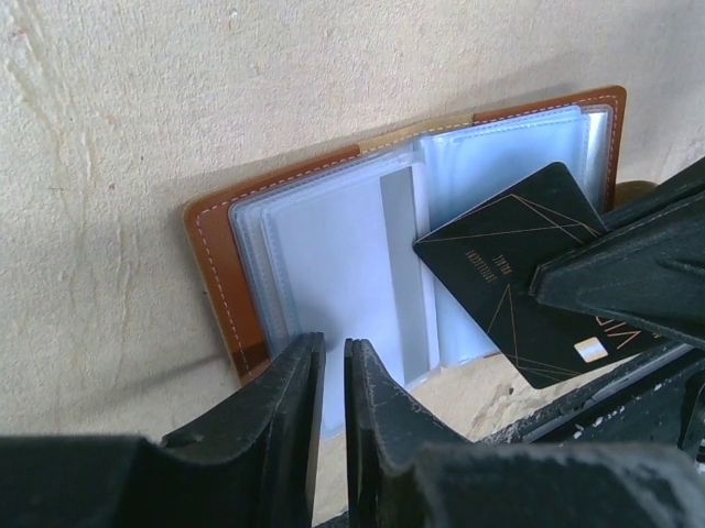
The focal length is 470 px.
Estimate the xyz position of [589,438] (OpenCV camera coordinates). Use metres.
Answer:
(0.158, 0.116, 0.309)

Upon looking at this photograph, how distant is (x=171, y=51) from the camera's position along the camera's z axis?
117 mm

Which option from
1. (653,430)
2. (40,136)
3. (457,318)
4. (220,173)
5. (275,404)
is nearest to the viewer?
(275,404)

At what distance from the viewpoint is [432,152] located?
0.499 ft

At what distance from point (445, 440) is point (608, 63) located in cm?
19.7

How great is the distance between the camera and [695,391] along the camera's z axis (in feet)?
1.181

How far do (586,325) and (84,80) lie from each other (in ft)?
0.553

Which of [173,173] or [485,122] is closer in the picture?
[173,173]

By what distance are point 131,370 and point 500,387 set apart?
0.582 ft

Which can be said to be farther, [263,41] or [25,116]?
[263,41]

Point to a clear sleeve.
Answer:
(336, 265)

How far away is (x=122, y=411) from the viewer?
14.2cm

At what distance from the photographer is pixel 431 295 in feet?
0.572

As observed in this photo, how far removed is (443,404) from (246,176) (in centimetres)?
14.4

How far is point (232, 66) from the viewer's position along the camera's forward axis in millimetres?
126

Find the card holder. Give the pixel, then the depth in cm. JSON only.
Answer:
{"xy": [216, 259], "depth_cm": 13.1}

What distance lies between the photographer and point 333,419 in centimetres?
17.0

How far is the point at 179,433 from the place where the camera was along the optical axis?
0.242ft

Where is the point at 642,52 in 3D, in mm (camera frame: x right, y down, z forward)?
(130, -95, 209)

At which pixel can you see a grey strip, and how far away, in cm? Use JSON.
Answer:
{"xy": [402, 253], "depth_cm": 15.9}
